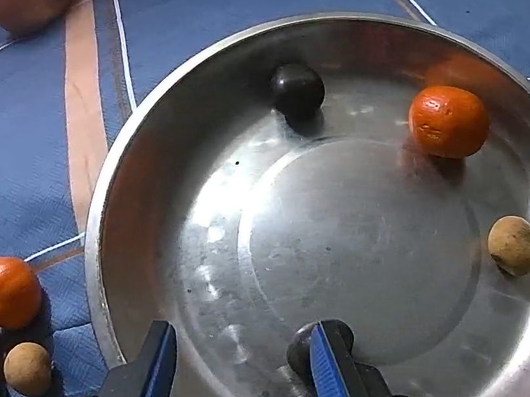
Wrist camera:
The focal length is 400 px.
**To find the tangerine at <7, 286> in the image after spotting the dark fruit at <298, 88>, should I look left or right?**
left

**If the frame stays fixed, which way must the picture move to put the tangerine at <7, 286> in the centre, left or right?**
right

